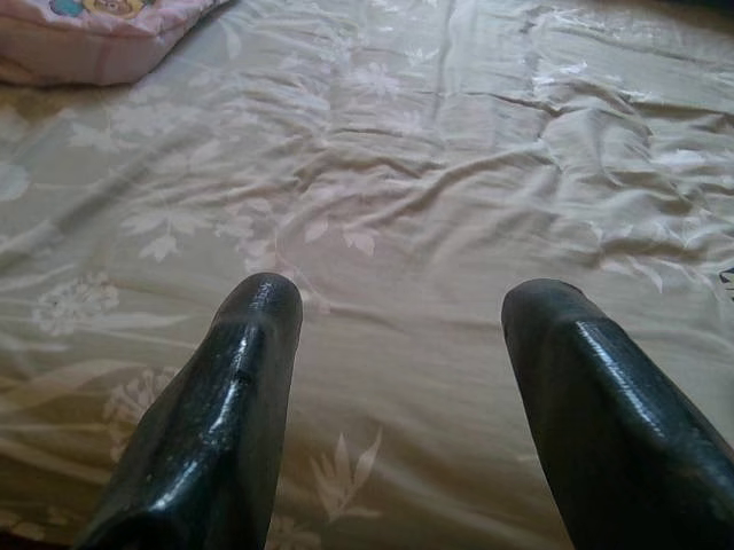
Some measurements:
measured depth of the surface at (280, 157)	49.1cm
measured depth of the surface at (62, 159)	44.5cm
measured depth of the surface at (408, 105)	58.9cm
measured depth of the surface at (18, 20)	47.0cm
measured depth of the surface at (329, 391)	33.3cm
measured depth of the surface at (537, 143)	56.6cm
